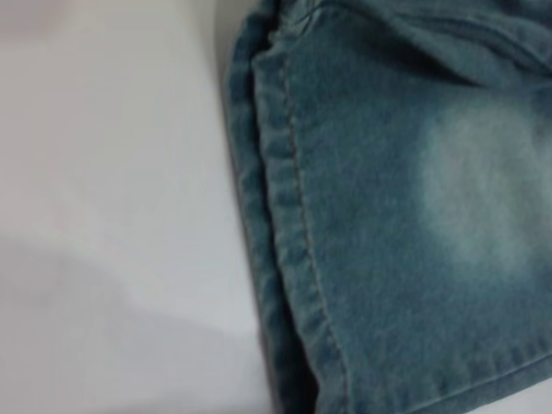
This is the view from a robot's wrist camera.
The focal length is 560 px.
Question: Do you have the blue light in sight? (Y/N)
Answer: N

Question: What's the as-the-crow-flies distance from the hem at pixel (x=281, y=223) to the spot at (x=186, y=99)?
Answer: Looks like 5.3 centimeters.

